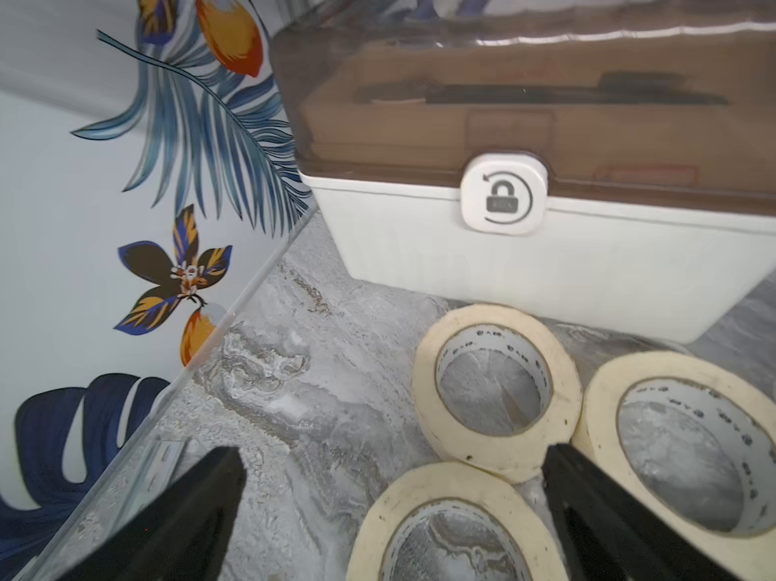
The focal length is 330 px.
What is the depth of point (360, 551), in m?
0.183
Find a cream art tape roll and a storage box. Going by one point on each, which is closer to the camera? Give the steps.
Cream art tape roll: pixel (478, 326), depth ≈ 26.5 cm
Storage box: pixel (692, 124), depth ≈ 16.0 cm
Comparison: 16.0 < 26.5
Closer to the camera: storage box
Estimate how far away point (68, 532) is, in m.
0.257
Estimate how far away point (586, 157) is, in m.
0.186
